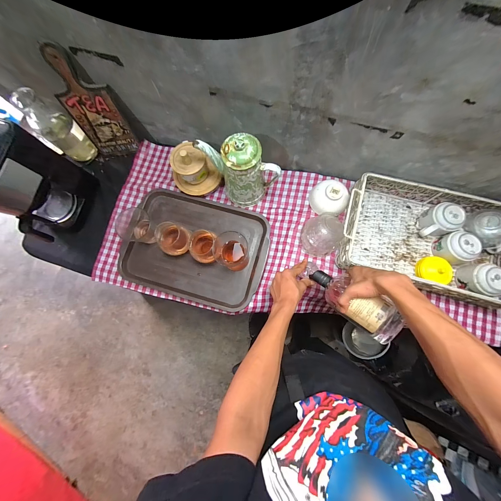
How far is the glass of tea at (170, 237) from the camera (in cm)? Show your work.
Edges: (154, 235), (190, 235)
Real span ~ 10.4 cm
Apparent span = 190 - 154 = 36 px
Focal length ~ 210 px
Distance from the camera = focal length * real span / apparent span = 210 * 10.4 / 36 = 60.7 cm
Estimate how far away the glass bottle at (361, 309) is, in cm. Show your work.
Edges: (310, 270), (396, 335)
Real span ~ 24.1 cm
Apparent span = sqrt((396 - 310)**2 + (335 - 270)**2) = 108 px
Distance from the camera = focal length * real span / apparent span = 210 * 24.1 / 108 = 46.9 cm
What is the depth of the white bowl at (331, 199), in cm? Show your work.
Edges: (308, 197), (349, 197)
Real span ~ 11.9 cm
Apparent span = 349 - 308 = 41 px
Distance from the camera = focal length * real span / apparent span = 210 * 11.9 / 41 = 61.0 cm
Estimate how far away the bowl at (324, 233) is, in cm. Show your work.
Edges: (300, 235), (343, 235)
Real span ~ 12.0 cm
Apparent span = 343 - 300 = 43 px
Distance from the camera = focal length * real span / apparent span = 210 * 12.0 / 43 = 58.6 cm
